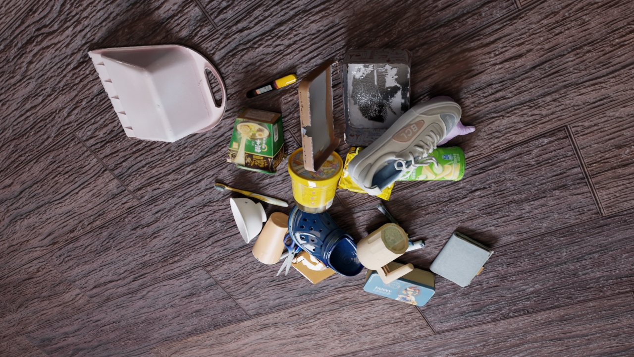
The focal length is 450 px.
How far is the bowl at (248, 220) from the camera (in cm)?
112.2
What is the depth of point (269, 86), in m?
0.938
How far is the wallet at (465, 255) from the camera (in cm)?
110.2
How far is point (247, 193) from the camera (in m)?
1.116
